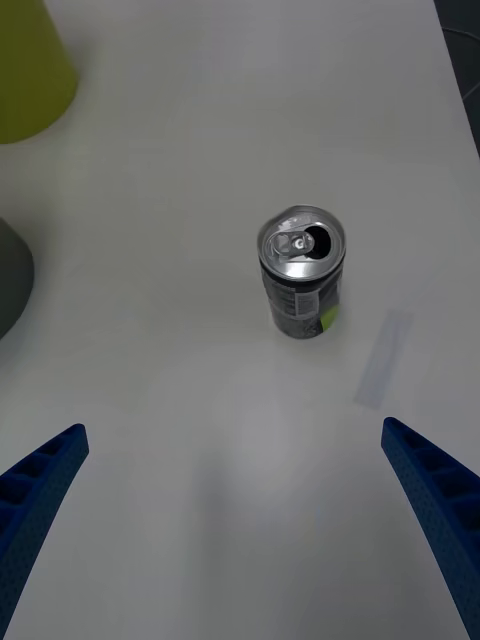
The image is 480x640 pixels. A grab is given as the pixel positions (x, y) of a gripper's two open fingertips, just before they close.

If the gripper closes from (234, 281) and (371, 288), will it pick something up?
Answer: Yes

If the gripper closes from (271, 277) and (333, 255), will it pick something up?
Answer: No

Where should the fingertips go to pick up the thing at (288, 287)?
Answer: [[246, 270], [359, 263]]

